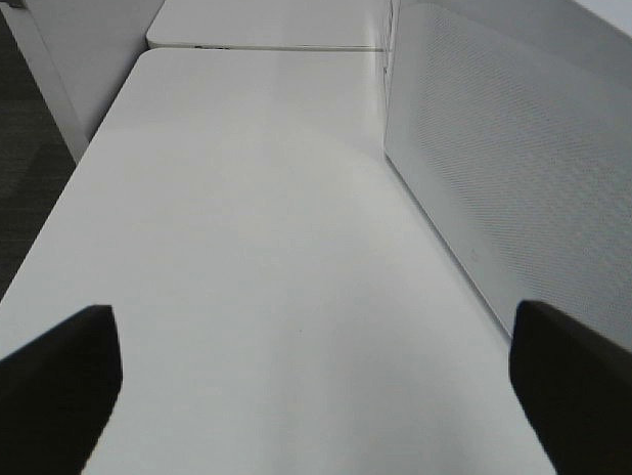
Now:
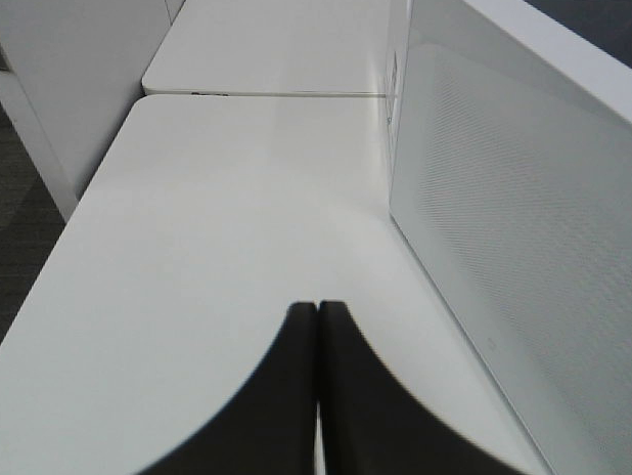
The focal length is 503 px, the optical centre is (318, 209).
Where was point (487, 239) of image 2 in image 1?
[471, 155]
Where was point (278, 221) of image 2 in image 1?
[278, 160]
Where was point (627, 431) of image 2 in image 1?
[589, 307]
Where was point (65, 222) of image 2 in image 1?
[76, 163]
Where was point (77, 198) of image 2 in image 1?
[87, 140]
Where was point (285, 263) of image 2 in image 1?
[285, 196]
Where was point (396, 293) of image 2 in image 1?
[388, 221]
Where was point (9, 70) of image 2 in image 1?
[25, 7]
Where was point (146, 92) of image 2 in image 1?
[151, 46]
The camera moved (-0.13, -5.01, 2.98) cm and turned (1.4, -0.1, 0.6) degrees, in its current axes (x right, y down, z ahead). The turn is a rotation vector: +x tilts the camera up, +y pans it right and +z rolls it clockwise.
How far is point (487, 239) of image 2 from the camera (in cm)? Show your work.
In image 1: (471, 155)
Lens distortion: small
Corrected for the turn = (471, 155) rotated by (-1.4, 0.1, -0.6) degrees = (471, 166)
Shift in y = 166 - 239 = -73 px
Pixels from centre = 166 - 209 = -43 px
Depth = (focal length × move down - pixels from centre × move ahead) / shift = (503 × (-5.01) - (-43) × 2.98) / (-73) = (-2520.03 - (-128.14)) / (-73) = -2391.89 / (-73) = 32.8 cm
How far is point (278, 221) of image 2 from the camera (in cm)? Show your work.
In image 1: (278, 160)
Lens distortion: small
Corrected for the turn = (278, 160) rotated by (-1.4, 0.1, -0.6) degrees = (279, 173)
Shift in y = 173 - 221 = -48 px
Pixels from centre = 173 - 209 = -36 px
Depth = (focal length × move down - pixels from centre × move ahead) / shift = (503 × (-5.01) - (-36) × 2.98) / (-48) = (-2520.03 - (-107.28)) / (-48) = -2412.75 / (-48) = 50.3 cm
